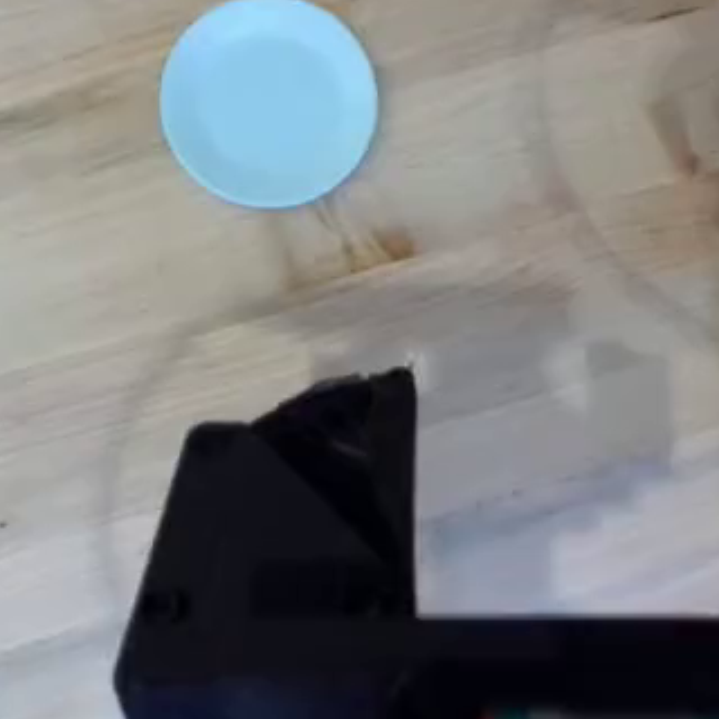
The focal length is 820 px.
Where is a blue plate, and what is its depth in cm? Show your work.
Position in the image: (268, 102)
Edge pixels: (160, 101), (378, 101)
Apparent size = 378 - 160 = 218 px
True size ≈ 11.6 cm
Depth = focal length × true size / apparent size = 820 × 11.6 / 218 = 43.6 cm
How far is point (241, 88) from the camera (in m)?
0.44
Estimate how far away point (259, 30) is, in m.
0.44
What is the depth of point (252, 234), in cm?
44.1
